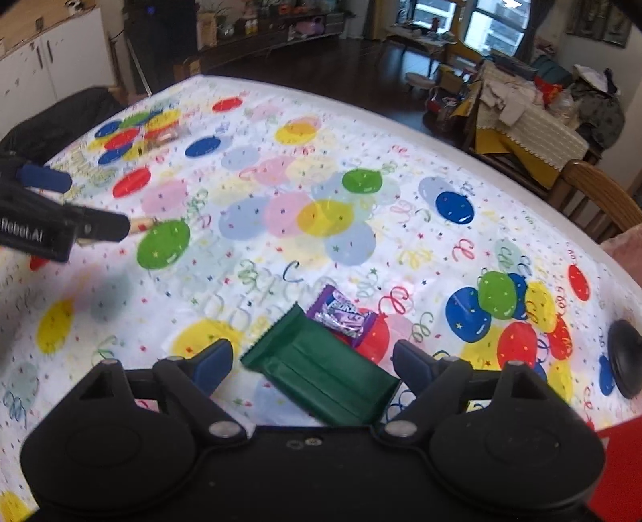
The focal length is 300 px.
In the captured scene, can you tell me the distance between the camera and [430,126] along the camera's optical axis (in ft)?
6.07

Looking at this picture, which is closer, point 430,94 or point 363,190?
point 363,190

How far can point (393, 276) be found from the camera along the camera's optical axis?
8.73 inches

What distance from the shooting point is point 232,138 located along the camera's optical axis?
1.016 ft

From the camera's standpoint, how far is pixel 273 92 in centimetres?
38.9

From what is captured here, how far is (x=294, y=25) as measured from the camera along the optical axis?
2.42 metres

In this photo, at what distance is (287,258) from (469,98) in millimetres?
1873

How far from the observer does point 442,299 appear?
0.697 ft

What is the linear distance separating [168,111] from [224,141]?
147 mm

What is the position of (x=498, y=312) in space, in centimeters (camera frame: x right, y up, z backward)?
(15.0, -3.2, -20.9)

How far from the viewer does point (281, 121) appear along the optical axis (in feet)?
1.10

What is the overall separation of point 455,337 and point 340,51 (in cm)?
367.5

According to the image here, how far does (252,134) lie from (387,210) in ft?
0.59

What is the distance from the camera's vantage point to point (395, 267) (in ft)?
0.74

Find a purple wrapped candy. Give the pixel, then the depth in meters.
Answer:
(344, 315), 0.190 meters

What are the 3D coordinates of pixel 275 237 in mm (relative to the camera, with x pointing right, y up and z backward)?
(-31, 28, -232)

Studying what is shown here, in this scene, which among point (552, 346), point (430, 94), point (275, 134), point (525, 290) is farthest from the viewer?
point (430, 94)

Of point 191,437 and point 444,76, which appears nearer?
point 191,437

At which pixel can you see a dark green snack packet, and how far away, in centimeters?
(321, 371), 16.8 centimeters
